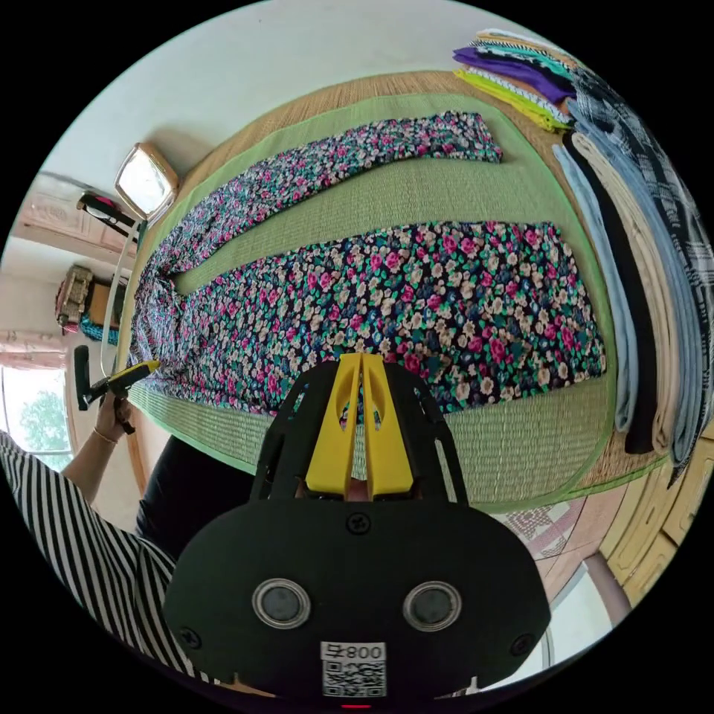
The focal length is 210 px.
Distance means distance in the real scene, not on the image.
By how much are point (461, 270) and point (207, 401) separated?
0.984ft

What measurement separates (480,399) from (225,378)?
24.0 centimetres

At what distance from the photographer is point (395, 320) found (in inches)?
5.73

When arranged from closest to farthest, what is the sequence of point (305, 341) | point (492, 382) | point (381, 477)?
point (381, 477) < point (492, 382) < point (305, 341)

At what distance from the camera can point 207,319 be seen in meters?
0.217

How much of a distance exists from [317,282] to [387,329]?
77mm

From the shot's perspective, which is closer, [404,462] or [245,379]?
[404,462]

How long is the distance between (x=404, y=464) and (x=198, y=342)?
28.1cm

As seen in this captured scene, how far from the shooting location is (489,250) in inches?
4.93

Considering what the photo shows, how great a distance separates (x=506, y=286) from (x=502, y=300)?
0.011 meters

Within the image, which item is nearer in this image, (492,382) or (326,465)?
(326,465)

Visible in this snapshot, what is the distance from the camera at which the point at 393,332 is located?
0.145 m

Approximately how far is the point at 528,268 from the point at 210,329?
0.324 metres

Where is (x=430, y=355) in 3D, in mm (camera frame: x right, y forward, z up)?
(49, 137, 6)

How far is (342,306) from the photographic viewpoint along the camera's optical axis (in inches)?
6.32

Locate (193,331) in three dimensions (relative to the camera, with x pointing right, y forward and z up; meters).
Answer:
(-0.225, 0.230, 0.044)

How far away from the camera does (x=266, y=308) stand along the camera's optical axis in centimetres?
18.6

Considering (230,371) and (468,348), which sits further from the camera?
(230,371)

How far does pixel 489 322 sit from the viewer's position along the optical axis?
0.125 meters

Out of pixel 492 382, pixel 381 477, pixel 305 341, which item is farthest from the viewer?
pixel 305 341

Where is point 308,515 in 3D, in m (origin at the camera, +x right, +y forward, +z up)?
(-0.013, 0.045, -0.040)

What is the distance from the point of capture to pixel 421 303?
0.460 feet

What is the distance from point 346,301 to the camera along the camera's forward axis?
6.29 inches
